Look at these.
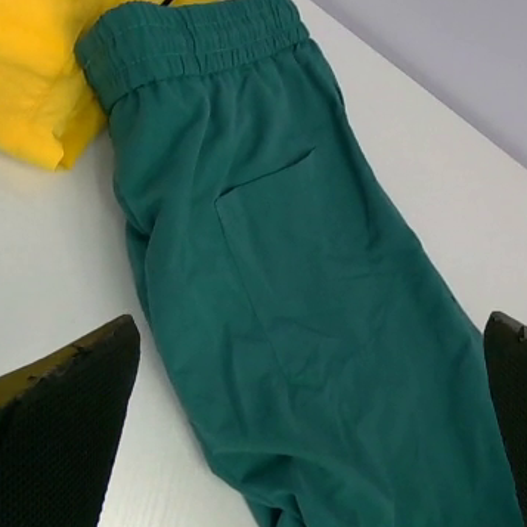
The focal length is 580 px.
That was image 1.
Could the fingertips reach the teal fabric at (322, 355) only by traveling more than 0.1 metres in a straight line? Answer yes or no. yes
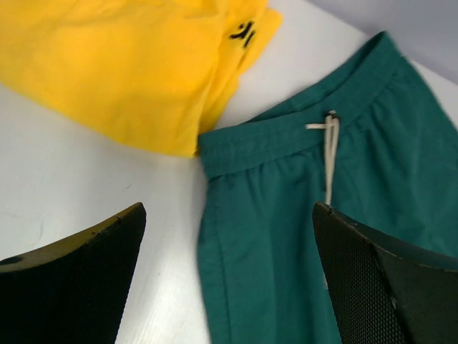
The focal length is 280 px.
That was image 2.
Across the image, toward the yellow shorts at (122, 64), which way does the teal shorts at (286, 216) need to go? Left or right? left
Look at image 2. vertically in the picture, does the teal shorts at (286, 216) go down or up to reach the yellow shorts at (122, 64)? up
